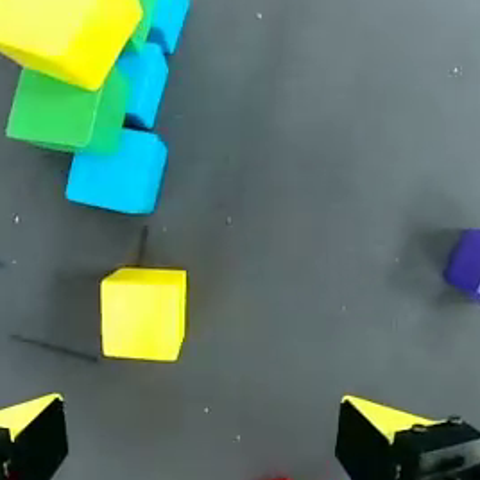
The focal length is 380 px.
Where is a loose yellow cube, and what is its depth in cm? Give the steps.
Location: (144, 316)
Edge pixels: (101, 315), (185, 315)
Apparent size = 185 - 101 = 84 px
True size ≈ 3.1 cm
Distance = focal length * true size / apparent size = 380 * 3.1 / 84 = 14.0 cm
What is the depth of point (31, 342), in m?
0.176
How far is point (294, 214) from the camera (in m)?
0.161
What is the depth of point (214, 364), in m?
0.173
